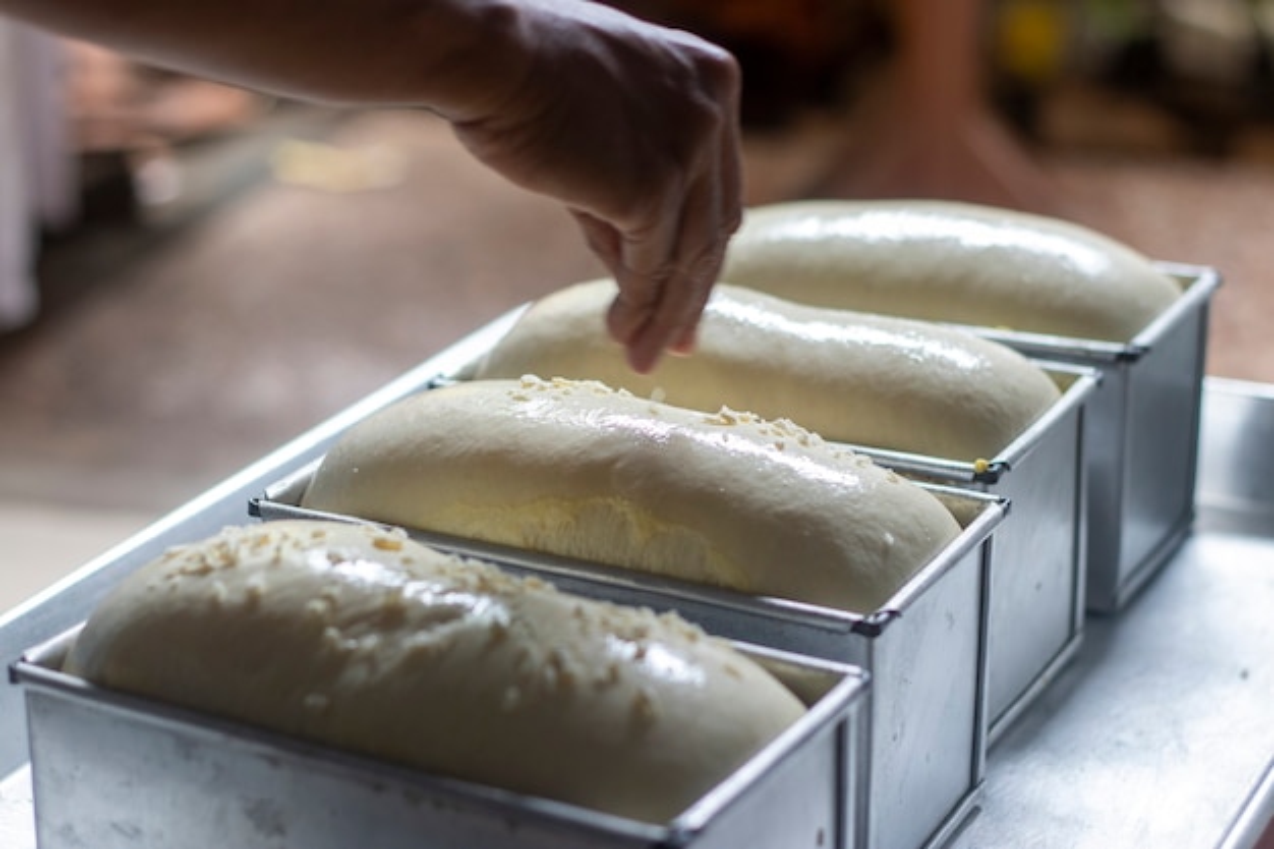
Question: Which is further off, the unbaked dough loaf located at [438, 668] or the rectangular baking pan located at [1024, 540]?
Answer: rectangular baking pan

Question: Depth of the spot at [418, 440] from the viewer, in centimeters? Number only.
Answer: 90.9

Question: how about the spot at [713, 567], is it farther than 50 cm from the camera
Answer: yes

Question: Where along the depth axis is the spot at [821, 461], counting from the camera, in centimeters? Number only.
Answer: 88.2

